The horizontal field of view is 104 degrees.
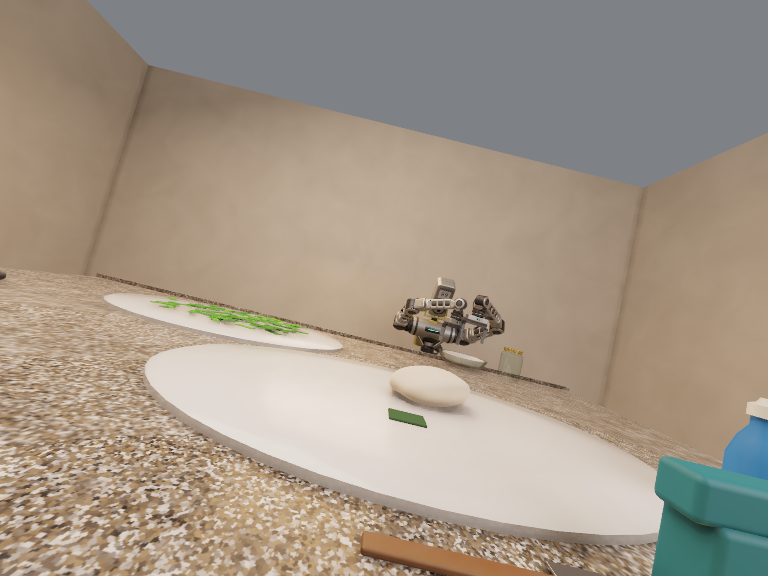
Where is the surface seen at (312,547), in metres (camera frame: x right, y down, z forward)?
(-0.061, 0.221, 0.255)

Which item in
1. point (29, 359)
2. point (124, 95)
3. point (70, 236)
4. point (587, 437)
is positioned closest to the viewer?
point (29, 359)

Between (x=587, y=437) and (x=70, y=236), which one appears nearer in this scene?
(x=587, y=437)

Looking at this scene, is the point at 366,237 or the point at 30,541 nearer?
the point at 30,541

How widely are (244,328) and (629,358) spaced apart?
2.750 meters

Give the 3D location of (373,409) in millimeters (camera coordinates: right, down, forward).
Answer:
(-19, 225, 556)

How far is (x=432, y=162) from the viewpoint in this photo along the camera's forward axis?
8.459 ft

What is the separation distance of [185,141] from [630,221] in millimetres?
3865

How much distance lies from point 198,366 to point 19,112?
256.6 cm

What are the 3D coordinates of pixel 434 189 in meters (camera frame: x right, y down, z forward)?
(0.432, -0.842, 2.565)

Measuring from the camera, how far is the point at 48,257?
2.174m

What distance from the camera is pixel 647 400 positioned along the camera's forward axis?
2108 mm

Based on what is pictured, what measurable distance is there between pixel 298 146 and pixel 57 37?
1.556m

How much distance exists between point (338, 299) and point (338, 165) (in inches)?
44.98

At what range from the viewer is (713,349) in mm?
1783

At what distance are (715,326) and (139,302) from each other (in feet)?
9.707

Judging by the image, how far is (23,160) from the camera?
1.902 m

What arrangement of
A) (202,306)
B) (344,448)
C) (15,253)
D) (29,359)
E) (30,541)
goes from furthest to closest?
(15,253) > (202,306) > (29,359) > (344,448) > (30,541)

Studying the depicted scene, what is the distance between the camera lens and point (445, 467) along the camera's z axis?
404 millimetres

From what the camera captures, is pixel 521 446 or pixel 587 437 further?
pixel 587 437

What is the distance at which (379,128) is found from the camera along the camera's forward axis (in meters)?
2.586

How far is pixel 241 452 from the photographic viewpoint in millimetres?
363

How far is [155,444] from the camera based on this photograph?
341mm
